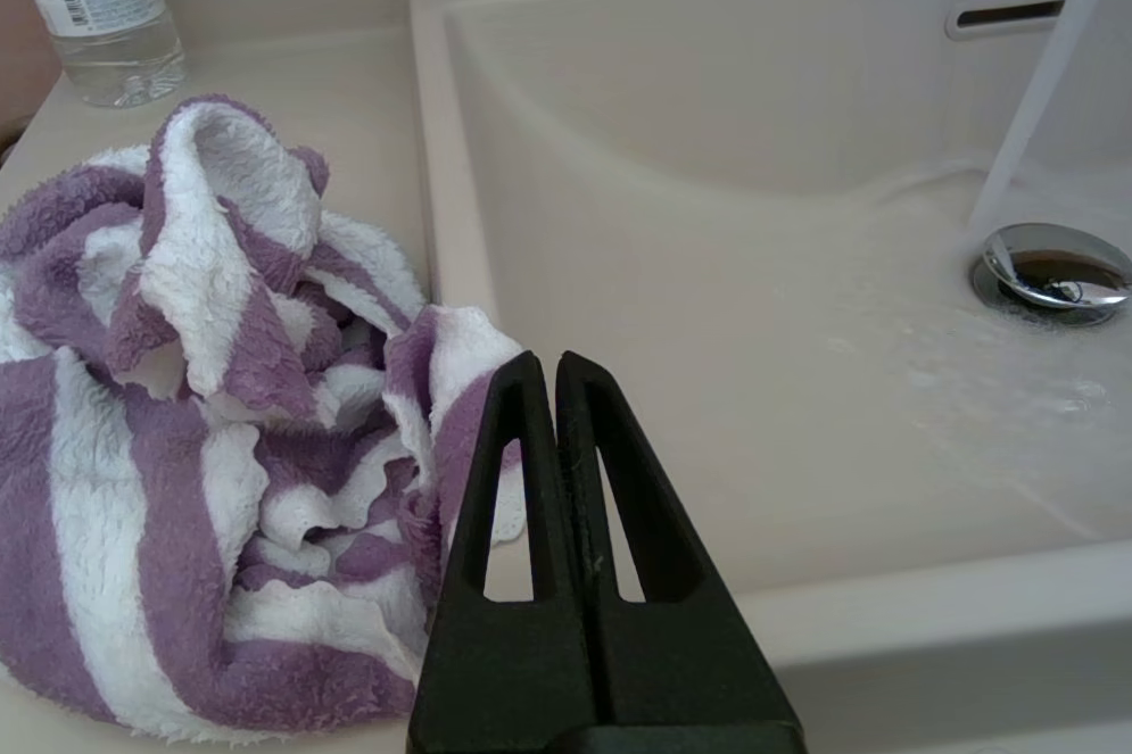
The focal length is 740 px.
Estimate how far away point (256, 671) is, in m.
0.165
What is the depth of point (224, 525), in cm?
17.5
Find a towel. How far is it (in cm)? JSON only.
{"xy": [186, 446], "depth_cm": 19.7}
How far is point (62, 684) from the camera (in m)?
0.174
